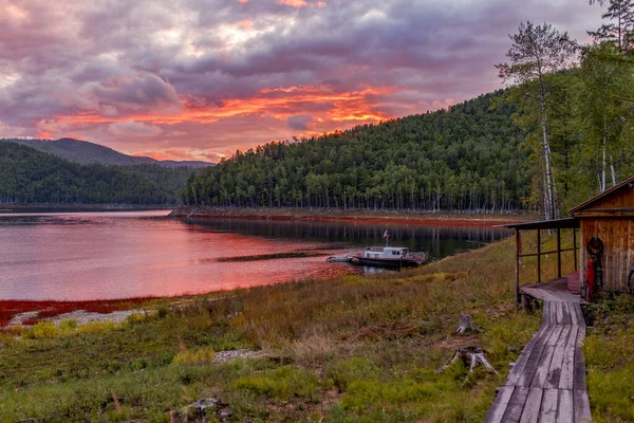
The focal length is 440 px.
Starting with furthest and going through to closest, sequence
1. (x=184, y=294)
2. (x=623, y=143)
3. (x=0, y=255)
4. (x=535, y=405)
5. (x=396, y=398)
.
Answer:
1. (x=0, y=255)
2. (x=184, y=294)
3. (x=623, y=143)
4. (x=396, y=398)
5. (x=535, y=405)

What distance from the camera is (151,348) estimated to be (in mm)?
18578

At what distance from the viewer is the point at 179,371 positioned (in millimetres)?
12320

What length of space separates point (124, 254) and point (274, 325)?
185ft

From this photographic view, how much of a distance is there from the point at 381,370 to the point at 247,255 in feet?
188

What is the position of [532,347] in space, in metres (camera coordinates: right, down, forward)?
(5.33, 3.37, 10.84)

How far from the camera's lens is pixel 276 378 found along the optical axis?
10.9m

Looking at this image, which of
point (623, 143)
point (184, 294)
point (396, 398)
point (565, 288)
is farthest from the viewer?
point (184, 294)

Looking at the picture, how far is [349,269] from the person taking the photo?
178 feet

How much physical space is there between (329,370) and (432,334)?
505 cm

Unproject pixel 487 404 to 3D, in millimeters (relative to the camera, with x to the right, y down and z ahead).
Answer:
(3054, 3451, 7828)

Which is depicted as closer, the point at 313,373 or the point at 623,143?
the point at 313,373

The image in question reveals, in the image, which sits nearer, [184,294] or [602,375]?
[602,375]

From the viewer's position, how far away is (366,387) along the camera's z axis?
9.54 metres

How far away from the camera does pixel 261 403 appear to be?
944cm

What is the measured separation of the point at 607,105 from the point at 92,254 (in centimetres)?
6731

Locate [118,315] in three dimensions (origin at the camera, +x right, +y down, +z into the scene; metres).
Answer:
(-13.50, 7.09, 29.81)

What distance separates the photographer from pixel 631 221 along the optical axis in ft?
50.7

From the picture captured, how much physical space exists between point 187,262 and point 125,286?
14837 millimetres

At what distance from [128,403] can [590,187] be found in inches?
1566

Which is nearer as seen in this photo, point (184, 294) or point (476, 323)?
point (476, 323)

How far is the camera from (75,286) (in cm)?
4556

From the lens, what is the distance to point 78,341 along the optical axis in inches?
819
